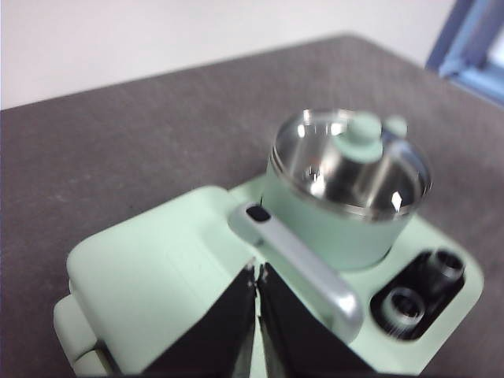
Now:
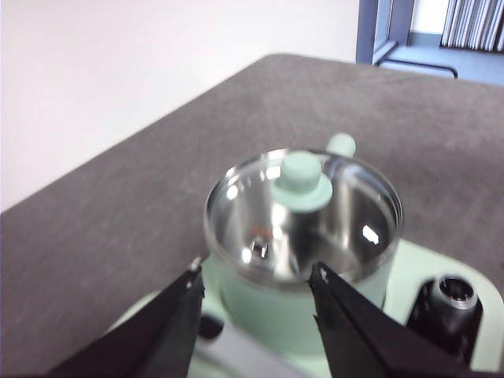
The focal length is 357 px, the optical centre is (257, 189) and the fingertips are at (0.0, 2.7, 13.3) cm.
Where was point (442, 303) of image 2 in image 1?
[434, 268]
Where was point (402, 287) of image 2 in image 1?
[405, 247]
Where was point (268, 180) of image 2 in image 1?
[330, 132]
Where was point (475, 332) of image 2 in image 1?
[451, 296]
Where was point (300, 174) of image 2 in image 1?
[364, 130]
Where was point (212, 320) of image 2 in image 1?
[263, 209]
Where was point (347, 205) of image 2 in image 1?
[383, 174]
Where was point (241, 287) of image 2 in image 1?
[289, 197]
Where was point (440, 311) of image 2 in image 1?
[430, 272]
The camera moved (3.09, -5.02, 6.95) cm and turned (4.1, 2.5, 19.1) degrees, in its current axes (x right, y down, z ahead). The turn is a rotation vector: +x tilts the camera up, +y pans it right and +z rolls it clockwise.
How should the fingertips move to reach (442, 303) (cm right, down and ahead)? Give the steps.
Match in image 1: (434, 268)
Lens distortion: small
With the camera's turn undone = (434, 268) rotated by (-4.1, -2.5, -19.1) degrees = (437, 233)
Shift in y = 233 - 303 = -70 px
Pixels from centre = 233 - 189 = 44 px
Depth = (focal length × move down - pixels from centre × move ahead) / shift = (357 × (-5.02) - 44 × 6.95) / (-70) = (-1792.14 - 305.8) / (-70) = -2097.94 / (-70) = 30.0 cm
Right of the camera ≈ 15.4 cm
Down from the camera ≈ 9.5 cm
From the fingertips = (right, down, depth) - fingertips = (15.4, 9.5, 30.0) - (0.0, 2.7, 13.3) = (15.4, 6.8, 16.7) cm
If I closed now, would that point be between the fingertips? no
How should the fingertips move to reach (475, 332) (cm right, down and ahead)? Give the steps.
Match in image 1: (451, 296)
Lens distortion: small
With the camera's turn undone = (451, 296) rotated by (-4.1, -2.5, -19.1) degrees = (463, 254)
Shift in y = 254 - 332 = -78 px
Pixels from centre = 254 - 189 = 65 px
Depth = (focal length × move down - pixels from centre × move ahead) / shift = (357 × (-5.02) - 65 × 6.95) / (-78) = (-1792.14 - 451.75) / (-78) = -2243.89 / (-78) = 28.8 cm
Right of the camera = (x - centre x) × depth / focal length = (475 - 257) × 28.8 / 357 = 17.6 cm
Down from the camera = (y - centre y) × depth / focal length = (332 - 189) × 28.8 / 357 = 11.5 cm
From the fingertips = (right, down, depth) - fingertips = (17.6, 11.5, 28.8) - (0.0, 2.7, 13.3) = (17.6, 8.8, 15.5) cm
If I closed now, would that point be between the fingertips? no
